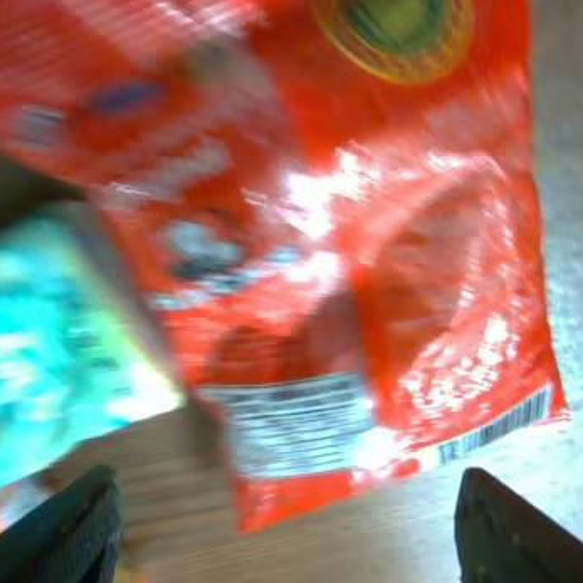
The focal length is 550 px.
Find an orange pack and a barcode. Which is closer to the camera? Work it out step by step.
Orange pack: pixel (299, 153), depth ≈ 10.3 cm
Barcode: pixel (531, 412), depth ≈ 15.1 cm
Depths: 10.3 < 15.1
Closer: orange pack
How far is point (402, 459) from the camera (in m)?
0.14
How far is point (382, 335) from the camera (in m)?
0.13
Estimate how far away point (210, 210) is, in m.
0.11
